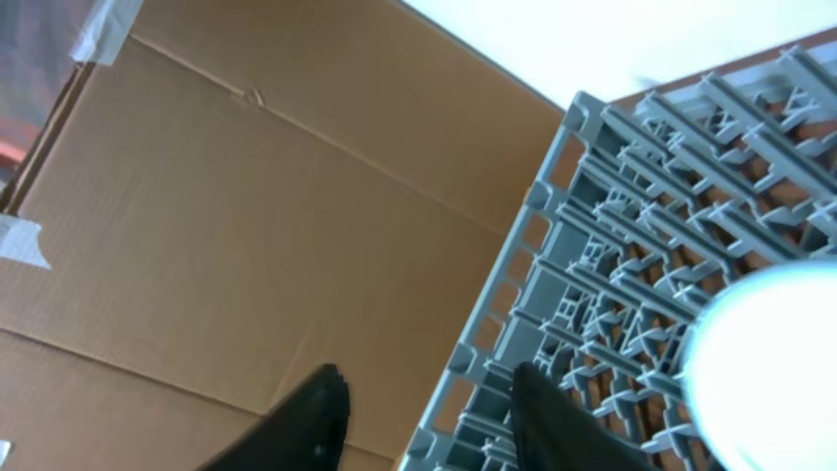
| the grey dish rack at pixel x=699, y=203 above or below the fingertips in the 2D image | above |
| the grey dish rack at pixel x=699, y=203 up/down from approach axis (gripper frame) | 60 millimeters down |
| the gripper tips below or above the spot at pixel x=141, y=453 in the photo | above |
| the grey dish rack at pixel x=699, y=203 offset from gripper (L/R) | 235 millimeters to the right |
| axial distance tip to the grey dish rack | 262 millimeters |
